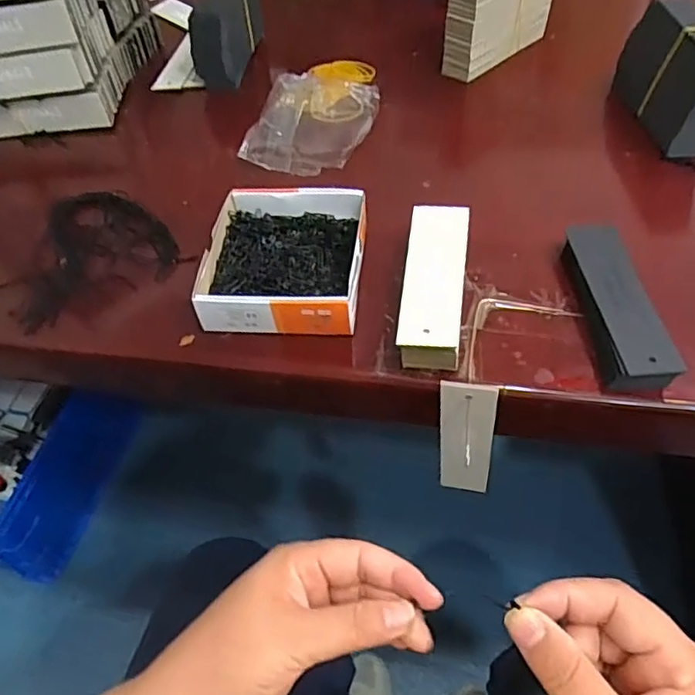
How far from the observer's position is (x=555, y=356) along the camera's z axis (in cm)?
35.5

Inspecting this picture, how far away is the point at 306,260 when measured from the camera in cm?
40.7

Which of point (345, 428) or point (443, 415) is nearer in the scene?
point (443, 415)

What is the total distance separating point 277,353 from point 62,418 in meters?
0.764

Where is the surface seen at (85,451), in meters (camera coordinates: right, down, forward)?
(-0.455, 0.180, 1.034)

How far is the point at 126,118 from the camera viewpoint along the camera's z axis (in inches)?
22.75

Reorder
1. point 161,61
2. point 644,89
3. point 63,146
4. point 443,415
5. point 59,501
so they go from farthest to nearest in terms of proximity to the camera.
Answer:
point 59,501 > point 161,61 > point 63,146 > point 644,89 > point 443,415

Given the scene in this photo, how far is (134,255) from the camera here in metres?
0.440

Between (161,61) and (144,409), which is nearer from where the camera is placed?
(161,61)

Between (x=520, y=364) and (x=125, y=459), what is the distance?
2.999 ft

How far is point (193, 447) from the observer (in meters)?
1.128

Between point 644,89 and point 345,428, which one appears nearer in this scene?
point 644,89

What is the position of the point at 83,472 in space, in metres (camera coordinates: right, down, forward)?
(-0.460, 0.217, 1.035)

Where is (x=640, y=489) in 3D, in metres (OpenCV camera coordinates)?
(0.500, 0.243, 1.016)

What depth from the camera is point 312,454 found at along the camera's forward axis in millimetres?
1143

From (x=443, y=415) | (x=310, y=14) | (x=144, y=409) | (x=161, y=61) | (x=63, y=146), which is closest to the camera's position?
(x=443, y=415)

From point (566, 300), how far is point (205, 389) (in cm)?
85.7

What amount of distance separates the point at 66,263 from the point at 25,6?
0.216 metres

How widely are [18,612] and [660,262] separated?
109.8 centimetres

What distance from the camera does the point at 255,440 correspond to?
1151 millimetres

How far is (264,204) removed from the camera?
42.9 cm

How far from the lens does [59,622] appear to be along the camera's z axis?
101.0cm

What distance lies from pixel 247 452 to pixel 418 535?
358 millimetres
